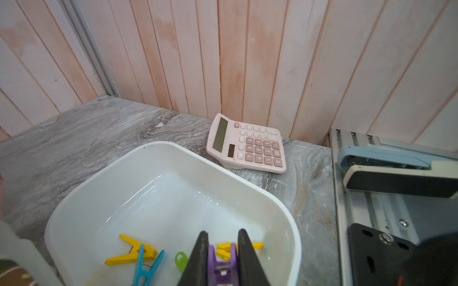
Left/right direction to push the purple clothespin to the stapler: right.
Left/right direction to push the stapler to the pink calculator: left.
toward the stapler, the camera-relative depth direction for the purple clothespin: farther
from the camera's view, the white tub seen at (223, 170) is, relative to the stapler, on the left.
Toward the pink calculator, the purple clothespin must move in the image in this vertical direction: up.
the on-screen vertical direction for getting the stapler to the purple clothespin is down
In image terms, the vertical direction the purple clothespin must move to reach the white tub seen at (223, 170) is up.
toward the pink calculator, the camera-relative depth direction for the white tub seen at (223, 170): farther
